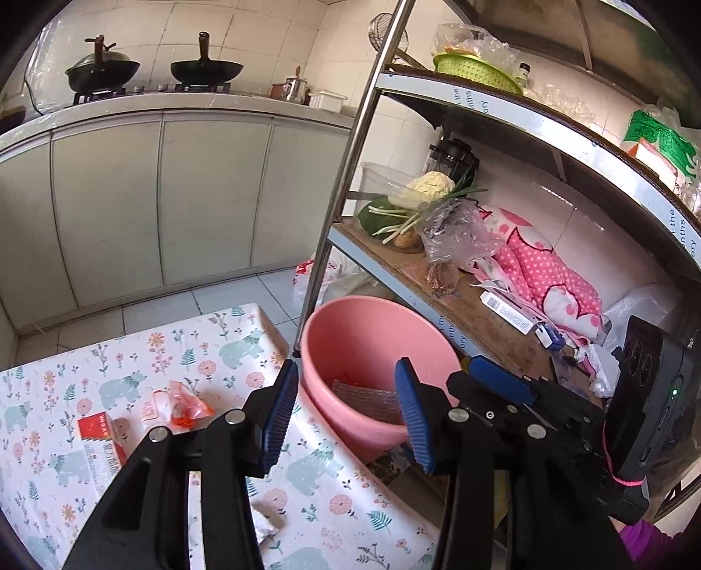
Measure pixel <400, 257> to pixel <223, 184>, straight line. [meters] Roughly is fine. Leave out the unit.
0.69
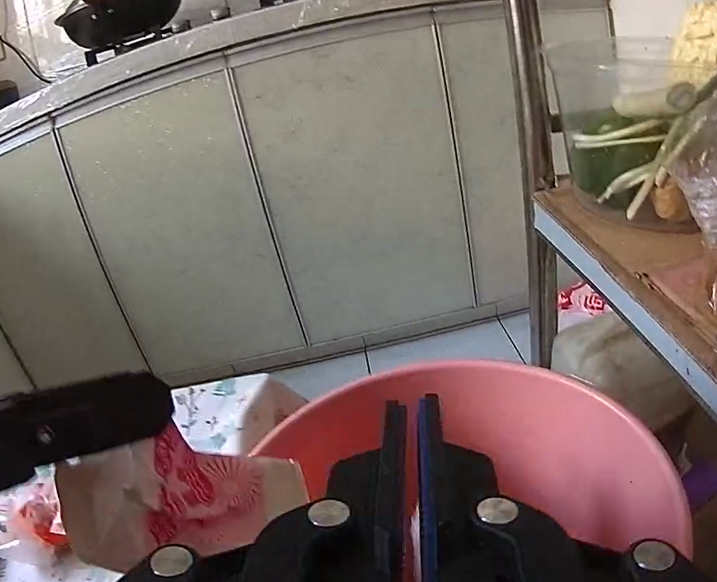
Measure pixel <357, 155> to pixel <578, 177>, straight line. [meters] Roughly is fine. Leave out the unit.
0.59
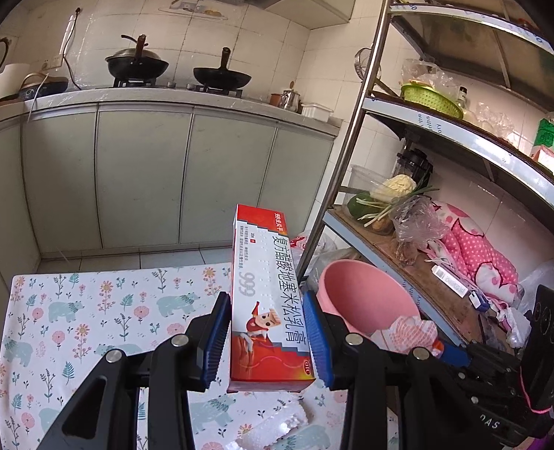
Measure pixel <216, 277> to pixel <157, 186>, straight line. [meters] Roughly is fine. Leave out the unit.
0.70
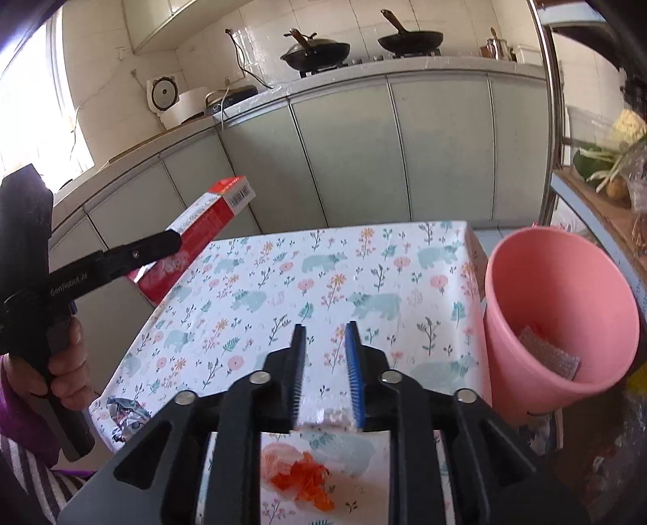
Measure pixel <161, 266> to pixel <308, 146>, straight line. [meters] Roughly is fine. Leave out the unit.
0.94
